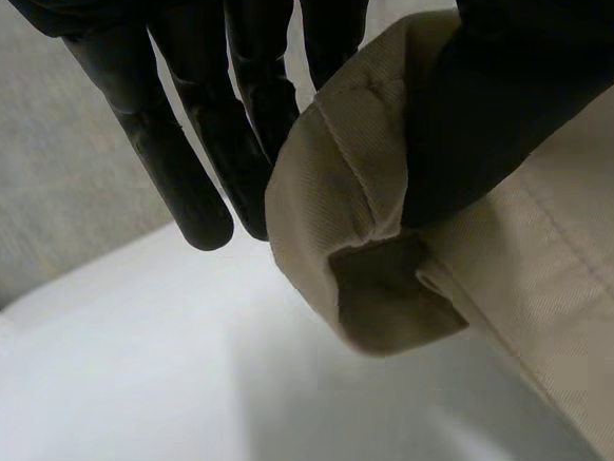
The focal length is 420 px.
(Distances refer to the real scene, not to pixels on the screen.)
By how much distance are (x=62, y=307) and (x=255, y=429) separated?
1.266 feet

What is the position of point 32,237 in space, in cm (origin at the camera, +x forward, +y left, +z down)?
(59.5, 39.0, 1.1)

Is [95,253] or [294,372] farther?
[95,253]

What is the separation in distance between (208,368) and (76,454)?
93mm

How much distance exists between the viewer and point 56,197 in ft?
1.92

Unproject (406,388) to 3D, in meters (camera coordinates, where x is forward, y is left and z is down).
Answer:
(0.207, -0.051, 0.081)

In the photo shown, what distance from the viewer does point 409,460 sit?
0.17 meters

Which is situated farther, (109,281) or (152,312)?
(109,281)

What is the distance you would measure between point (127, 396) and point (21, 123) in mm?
435

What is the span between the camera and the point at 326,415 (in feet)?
0.69

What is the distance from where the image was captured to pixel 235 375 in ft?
0.87

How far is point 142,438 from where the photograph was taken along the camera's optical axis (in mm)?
247

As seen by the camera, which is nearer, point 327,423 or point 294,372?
point 327,423

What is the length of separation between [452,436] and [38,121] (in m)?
0.60

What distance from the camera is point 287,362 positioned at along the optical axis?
0.848 feet

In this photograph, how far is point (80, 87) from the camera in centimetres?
54.8

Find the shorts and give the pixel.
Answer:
[349, 207]

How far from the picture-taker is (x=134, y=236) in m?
0.63
